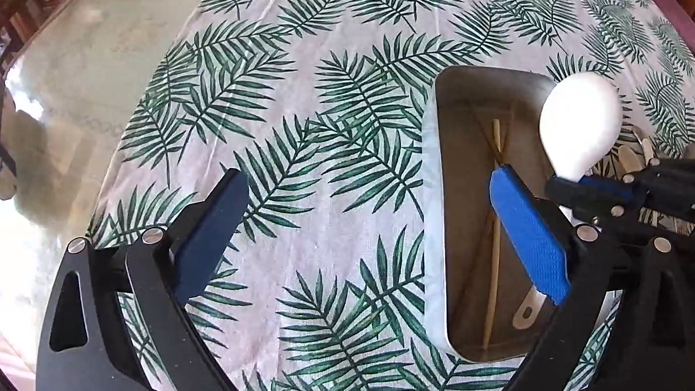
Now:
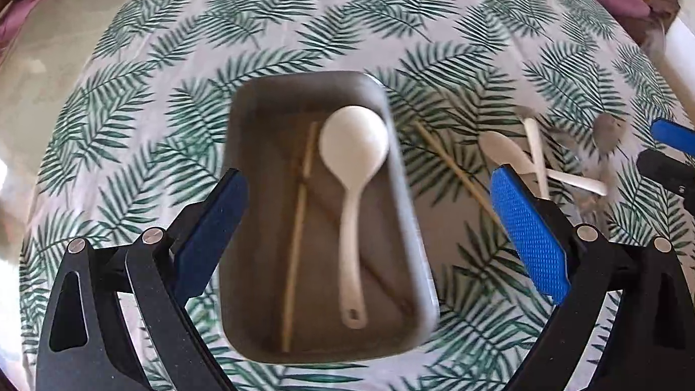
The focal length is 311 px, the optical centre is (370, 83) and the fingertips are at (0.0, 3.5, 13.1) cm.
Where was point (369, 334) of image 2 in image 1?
[532, 332]
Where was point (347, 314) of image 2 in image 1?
[522, 312]
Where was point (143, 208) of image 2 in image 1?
[293, 195]
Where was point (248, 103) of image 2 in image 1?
[448, 90]
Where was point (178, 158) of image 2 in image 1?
[338, 140]
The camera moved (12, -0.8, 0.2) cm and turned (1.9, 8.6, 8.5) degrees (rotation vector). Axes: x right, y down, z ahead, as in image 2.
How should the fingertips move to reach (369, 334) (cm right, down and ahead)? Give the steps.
Match in image 1: (532, 332)
Lens distortion: too large to triangulate
Estimated depth ≈ 16.0 cm
Right of the camera ≈ 0.0 cm
Down from the camera ≈ 17.0 cm
From the fingertips = (right, down, depth) − fingertips = (0.0, 17.0, 16.0) − (0.0, 3.5, 13.1) = (0.0, 13.5, 2.9) cm
Between the fingers? no
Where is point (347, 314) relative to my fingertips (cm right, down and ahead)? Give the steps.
Match in image 1: (522, 312)
Lens distortion: too large to triangulate
Estimated depth ≈ 16.4 cm
Right of the camera ≈ -1.5 cm
Down from the camera ≈ 15.3 cm
From the fingertips = (right, down, depth) − fingertips = (-1.5, 15.3, 16.4) − (0.0, 3.5, 13.1) = (-1.5, 11.8, 3.3) cm
Between the fingers? no
